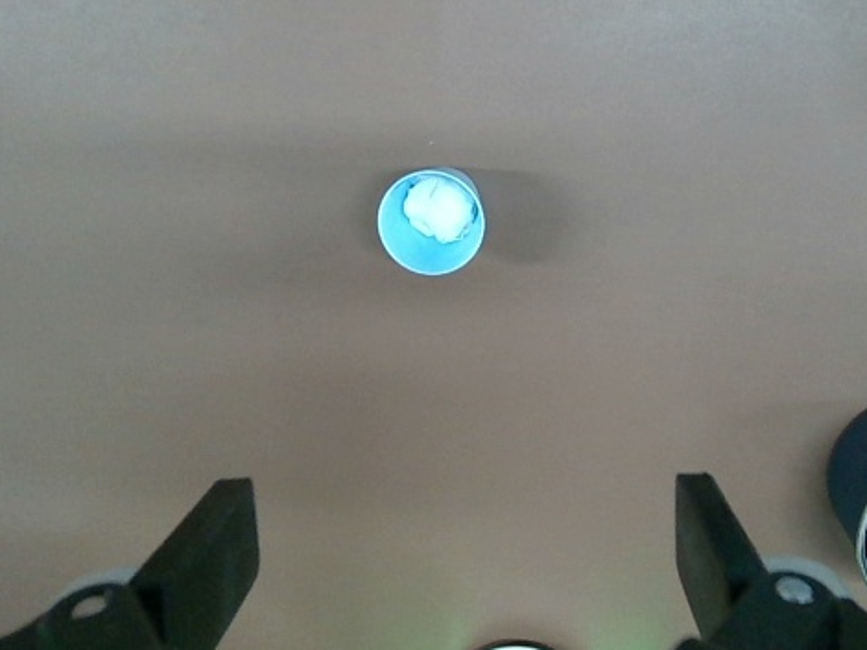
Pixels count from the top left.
**Question:** Is the width of the blue cup at <430, 220> above 0.2 meters?
**Answer:** nope

**Question:** Need depth of the blue cup at <430, 220> from the camera. I need it in m.
**Answer:** about 0.574 meters

